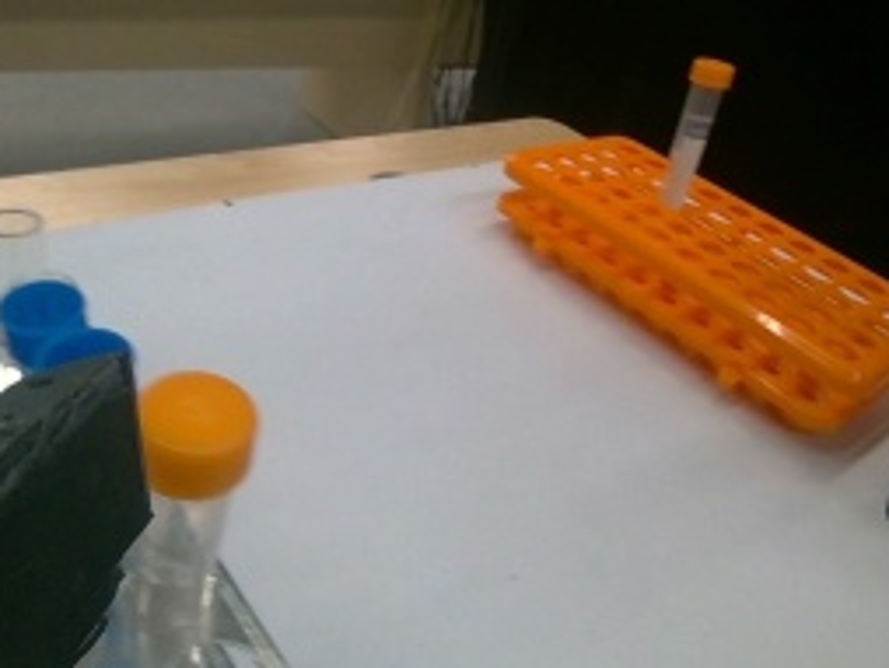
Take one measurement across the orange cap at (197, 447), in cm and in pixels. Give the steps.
Physical span ≈ 2.2 cm
Edges: (197, 372), (197, 498)
Span in the image = 498 − 372 = 126 px
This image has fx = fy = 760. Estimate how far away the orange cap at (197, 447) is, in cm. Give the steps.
Depth = focal length × physical span / span in the image = 760 × 2.2 / 126 = 13.3 cm
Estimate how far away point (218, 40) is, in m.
1.58
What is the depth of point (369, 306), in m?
0.39
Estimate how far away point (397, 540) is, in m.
0.28
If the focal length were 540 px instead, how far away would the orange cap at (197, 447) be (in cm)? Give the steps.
Depth = focal length × physical span / span in the image = 540 × 2.2 / 126 = 9.4 cm
